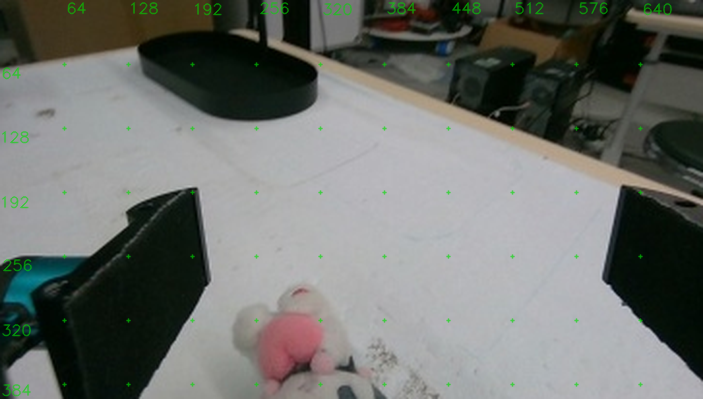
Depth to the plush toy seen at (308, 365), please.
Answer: 0.178 metres
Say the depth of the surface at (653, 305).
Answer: 0.082 metres
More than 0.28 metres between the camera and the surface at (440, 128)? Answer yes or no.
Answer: Yes
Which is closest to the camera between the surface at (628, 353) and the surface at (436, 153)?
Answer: The surface at (628, 353)
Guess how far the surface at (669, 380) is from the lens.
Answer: 0.226 metres
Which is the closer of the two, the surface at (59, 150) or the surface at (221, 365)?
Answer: The surface at (221, 365)
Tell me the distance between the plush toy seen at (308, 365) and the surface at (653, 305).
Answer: 0.132 metres
